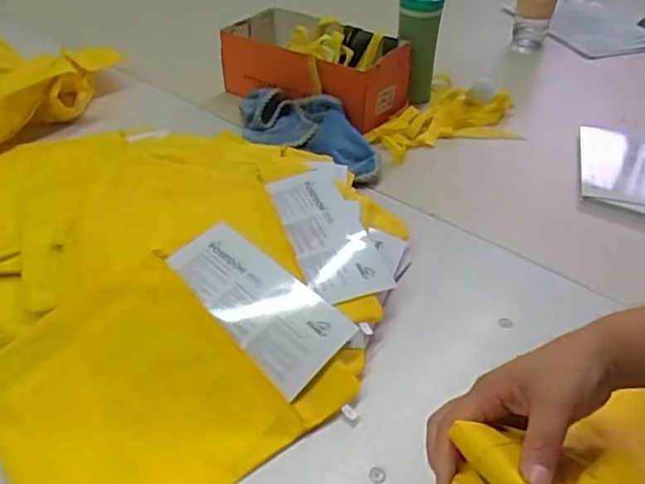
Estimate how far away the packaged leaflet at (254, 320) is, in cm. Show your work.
Endpoints: (196, 237), (325, 365)
Actual span ~ 18.7 cm
Span in the image = sqrt((325 - 196)**2 + (365 - 237)**2) = 182 px
Focal length ~ 610 px
Distance = focal length * actual span / span in the image = 610 * 18.7 / 182 = 62.7 cm
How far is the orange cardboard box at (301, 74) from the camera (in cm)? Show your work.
Endpoints: (220, 39), (407, 93)
Actual span ~ 34.3 cm
Span in the image = sqrt((407 - 220)**2 + (93 - 39)**2) = 195 px
Distance = focal length * actual span / span in the image = 610 * 34.3 / 195 = 107.3 cm
